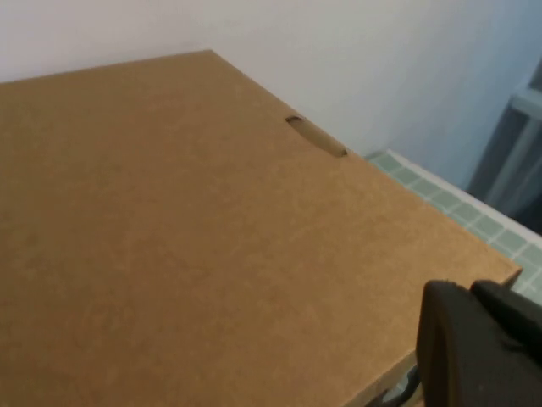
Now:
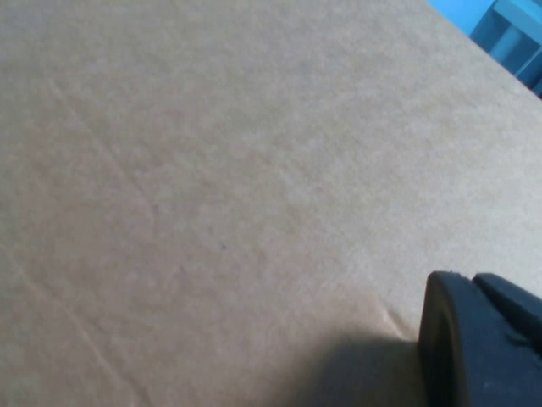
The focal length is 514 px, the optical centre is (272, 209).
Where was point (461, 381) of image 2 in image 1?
on the gripper
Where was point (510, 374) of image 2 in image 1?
on the gripper
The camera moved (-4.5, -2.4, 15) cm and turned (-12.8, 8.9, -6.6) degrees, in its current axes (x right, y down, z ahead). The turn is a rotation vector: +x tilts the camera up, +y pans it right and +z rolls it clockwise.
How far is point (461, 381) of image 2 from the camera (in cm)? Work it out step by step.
In image 1: it moves with the camera, so can't triangulate
Depth ≈ 7.7 cm
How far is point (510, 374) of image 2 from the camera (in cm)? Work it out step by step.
In image 1: it moves with the camera, so can't triangulate
Depth ≈ 7.9 cm
